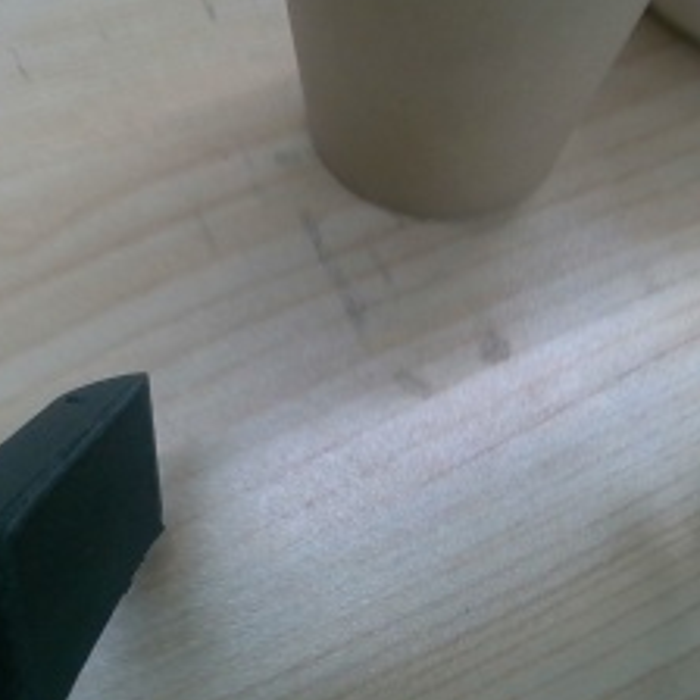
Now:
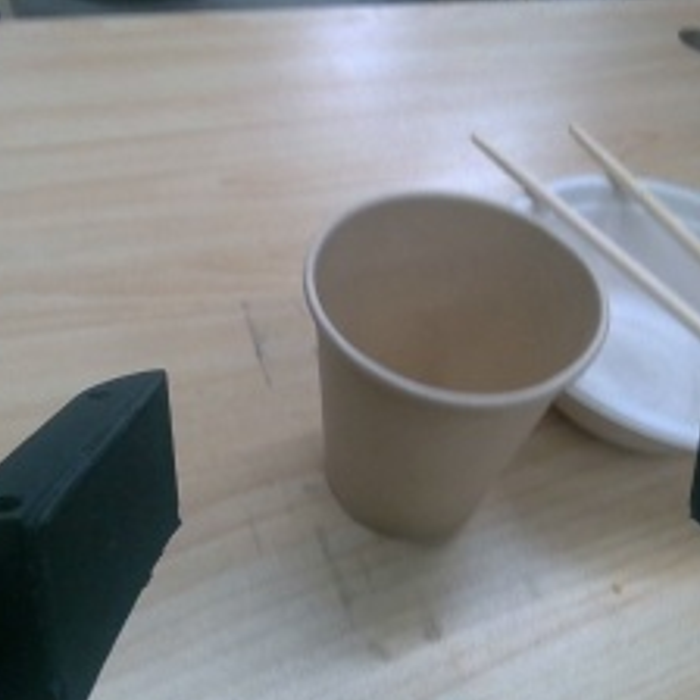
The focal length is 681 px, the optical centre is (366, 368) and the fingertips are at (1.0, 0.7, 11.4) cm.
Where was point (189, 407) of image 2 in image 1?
[91, 59]
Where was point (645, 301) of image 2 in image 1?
out of view
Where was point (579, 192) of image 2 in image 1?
out of view
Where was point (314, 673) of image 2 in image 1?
[312, 420]
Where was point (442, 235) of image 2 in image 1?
out of view
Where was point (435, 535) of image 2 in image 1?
[489, 212]
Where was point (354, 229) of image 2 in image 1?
out of view
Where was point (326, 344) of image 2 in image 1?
out of view
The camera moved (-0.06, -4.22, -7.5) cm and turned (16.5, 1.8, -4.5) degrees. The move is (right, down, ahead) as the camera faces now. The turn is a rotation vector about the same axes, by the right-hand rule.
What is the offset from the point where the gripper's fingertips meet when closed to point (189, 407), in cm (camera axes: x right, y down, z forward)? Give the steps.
Same point in image 1: (91, 59)
Lens distortion: small
Without the rotation = (91, 59) rotated by (-16.5, -1.8, 4.5) degrees = (106, 252)
Parallax in y = 252 − 407 = -155 px
Pixels from centre = 252 − 368 = -116 px
Depth = (focal length × move down − pixels from centre × move ahead) ÷ parallax = (681 × (-4.22) − (-116) × (-7.5)) ÷ (-155) = (-2873.82 − 870) ÷ (-155) = -3743.82 ÷ (-155) = 24.2 cm
Right of the camera = (x − centre x) × depth ÷ focal length = (189 − 366) × 24.2 ÷ 681 = -6.3 cm
Down from the camera = (y − centre y) × depth ÷ focal length = (407 − 368) × 24.2 ÷ 681 = 1.4 cm
Offset = (right, down, depth) − fingertips = (-6.3, 1.4, 24.2) − (1.0, 0.7, 11.4) = (-7.3, 0.7, 12.8) cm
If I closed now, would that point be between the fingertips? no
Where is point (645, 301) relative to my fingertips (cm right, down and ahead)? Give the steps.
Same point in image 1: out of view, so can't triangulate
Depth by eye ≈ 28.9 cm
Right of the camera = (x − centre x) × depth ÷ focal length = (645 − 366) × 28.9 ÷ 681 = 11.8 cm
Down from the camera = (y − centre y) × depth ÷ focal length = (301 − 368) × 28.9 ÷ 681 = -2.8 cm
Offset = (right, down, depth) − fingertips = (11.8, -2.8, 28.9) − (1.0, 0.7, 11.4) = (10.8, -3.5, 17.5) cm
If I closed now, would that point be between the fingertips? no
